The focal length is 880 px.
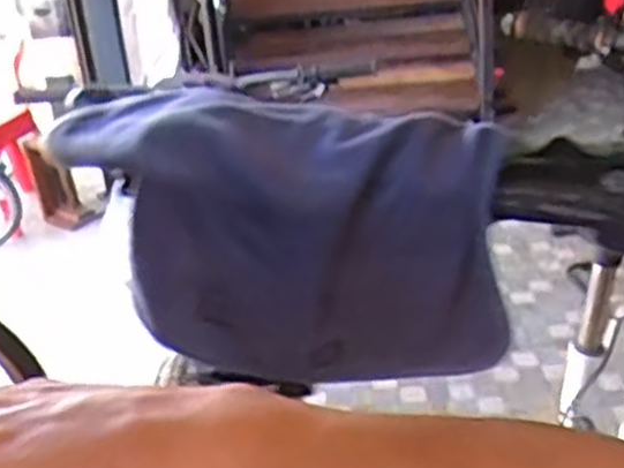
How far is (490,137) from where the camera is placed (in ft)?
1.520

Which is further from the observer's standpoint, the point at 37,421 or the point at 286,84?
the point at 286,84

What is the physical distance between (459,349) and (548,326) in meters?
2.357

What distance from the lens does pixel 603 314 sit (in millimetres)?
1167

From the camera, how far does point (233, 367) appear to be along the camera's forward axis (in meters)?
0.528

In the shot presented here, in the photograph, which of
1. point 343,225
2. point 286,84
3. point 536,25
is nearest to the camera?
point 343,225

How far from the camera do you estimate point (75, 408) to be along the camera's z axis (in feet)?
0.928

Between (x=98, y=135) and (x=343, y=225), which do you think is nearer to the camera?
(x=343, y=225)

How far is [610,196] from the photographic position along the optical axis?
448 mm

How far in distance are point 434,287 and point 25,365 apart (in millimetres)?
1597

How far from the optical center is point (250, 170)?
1.488 ft

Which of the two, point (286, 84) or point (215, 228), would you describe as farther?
point (286, 84)

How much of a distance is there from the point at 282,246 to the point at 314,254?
0.018m

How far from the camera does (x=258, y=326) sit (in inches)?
19.77

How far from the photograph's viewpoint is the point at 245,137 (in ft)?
1.511

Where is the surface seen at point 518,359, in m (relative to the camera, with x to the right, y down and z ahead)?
(0.582, 0.353, 2.504)

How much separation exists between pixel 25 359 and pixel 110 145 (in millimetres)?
1554

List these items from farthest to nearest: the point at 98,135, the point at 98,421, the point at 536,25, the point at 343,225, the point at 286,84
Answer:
the point at 286,84
the point at 536,25
the point at 98,135
the point at 343,225
the point at 98,421

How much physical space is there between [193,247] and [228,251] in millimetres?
22

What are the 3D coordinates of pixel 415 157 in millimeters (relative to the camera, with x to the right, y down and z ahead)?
(53, -39, 451)

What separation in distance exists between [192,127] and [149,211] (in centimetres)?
5.8

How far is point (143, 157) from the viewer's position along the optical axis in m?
0.466

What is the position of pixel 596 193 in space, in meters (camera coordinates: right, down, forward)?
(0.145, -0.021, 0.453)
